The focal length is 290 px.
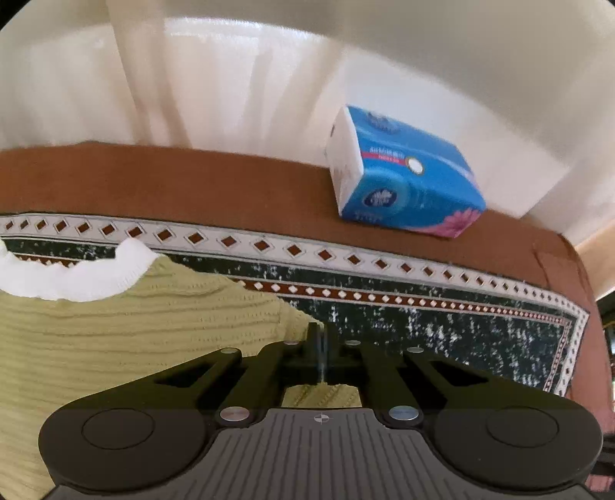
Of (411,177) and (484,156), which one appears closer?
(411,177)

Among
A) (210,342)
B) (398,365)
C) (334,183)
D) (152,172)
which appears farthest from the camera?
(334,183)

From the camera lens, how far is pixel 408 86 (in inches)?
8.43

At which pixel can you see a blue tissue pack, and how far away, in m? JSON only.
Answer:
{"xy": [404, 173], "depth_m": 0.203}

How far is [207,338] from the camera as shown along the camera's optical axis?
0.151 meters

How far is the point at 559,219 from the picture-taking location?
0.363 metres

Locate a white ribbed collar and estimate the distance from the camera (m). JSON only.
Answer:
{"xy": [77, 277], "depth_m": 0.135}

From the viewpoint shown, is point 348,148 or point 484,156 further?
point 484,156

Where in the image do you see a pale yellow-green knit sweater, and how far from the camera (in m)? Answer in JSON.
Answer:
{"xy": [115, 330], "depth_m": 0.133}

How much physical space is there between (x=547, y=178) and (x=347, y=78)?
0.995ft

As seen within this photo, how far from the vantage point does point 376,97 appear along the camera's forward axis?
230 mm

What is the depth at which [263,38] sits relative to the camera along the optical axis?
175 millimetres

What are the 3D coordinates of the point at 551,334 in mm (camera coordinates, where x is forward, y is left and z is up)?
(253, -291, -91)

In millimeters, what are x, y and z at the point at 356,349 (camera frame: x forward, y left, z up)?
(99, -15, -32)

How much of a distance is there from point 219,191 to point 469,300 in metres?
0.233

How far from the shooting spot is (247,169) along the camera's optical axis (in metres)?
0.229

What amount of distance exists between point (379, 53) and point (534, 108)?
0.174 m

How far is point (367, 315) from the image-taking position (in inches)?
7.68

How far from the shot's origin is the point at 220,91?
0.211 metres

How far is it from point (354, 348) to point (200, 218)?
14.6 centimetres
